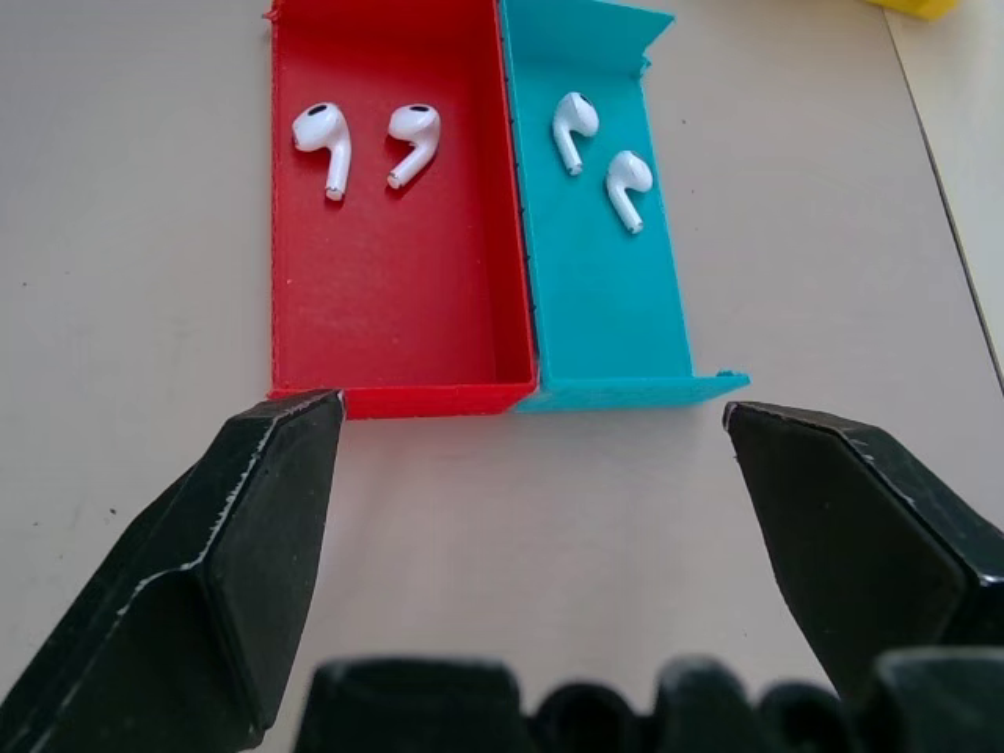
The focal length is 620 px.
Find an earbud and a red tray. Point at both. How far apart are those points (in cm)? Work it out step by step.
Earbud: at (322, 126), depth ≈ 19.9 cm
Red tray: at (402, 309), depth ≈ 20.3 cm
Gap across the image ≈ 6.4 cm
Depth gap = 20.3 - 19.9 = 0.4 cm
Total distance = sqrt(gap across the image^2 + depth gap^2) = sqrt(6.4^2 + 0.4^2) = 6.4 cm
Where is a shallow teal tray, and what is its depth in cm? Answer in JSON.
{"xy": [607, 306], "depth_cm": 22.5}
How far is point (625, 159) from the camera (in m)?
0.232
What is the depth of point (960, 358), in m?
0.276
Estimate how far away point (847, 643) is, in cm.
7.5
